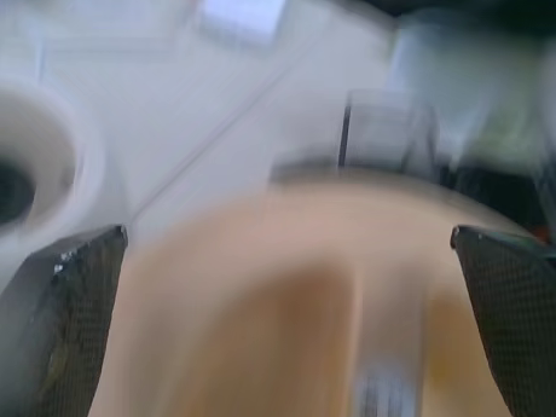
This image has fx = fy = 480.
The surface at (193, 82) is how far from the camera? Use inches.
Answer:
17.5 inches
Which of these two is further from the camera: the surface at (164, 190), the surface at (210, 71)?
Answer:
the surface at (210, 71)
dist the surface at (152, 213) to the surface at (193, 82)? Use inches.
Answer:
6.4 inches
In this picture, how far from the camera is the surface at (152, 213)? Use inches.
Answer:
13.3 inches
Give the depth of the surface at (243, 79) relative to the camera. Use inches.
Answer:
18.5 inches
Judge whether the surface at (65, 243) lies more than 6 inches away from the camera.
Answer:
nope
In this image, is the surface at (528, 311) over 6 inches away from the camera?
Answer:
nope
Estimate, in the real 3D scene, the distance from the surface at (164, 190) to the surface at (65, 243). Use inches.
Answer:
11.1 inches
